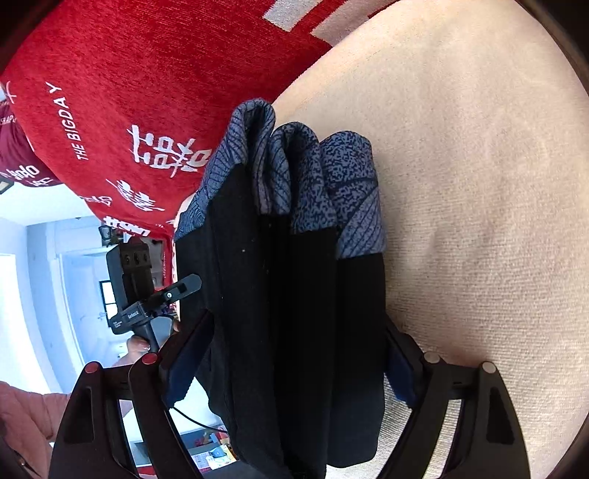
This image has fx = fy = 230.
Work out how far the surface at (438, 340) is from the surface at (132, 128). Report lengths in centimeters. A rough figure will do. 37cm
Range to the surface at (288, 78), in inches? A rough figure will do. 6in
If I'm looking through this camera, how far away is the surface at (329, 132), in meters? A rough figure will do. 0.14m
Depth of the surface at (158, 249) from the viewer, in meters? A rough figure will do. 1.46m
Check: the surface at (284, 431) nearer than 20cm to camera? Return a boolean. true
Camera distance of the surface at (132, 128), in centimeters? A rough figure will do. 22cm
